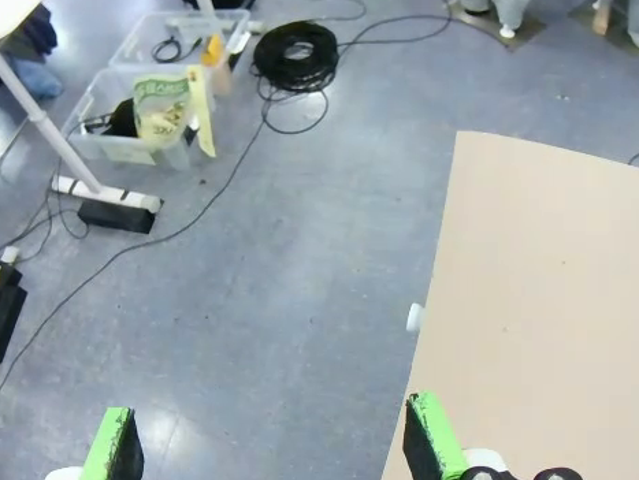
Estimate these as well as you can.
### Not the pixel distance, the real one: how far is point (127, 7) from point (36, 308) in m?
1.8 m.

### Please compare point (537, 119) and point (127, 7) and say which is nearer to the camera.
Point (537, 119).

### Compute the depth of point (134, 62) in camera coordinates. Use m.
2.1 m.

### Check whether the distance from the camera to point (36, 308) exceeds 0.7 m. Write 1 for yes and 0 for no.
1

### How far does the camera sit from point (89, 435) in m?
1.4 m.

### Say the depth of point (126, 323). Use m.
1.5 m.

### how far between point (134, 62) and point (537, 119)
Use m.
1.8 m.

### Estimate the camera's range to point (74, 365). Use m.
1.5 m.

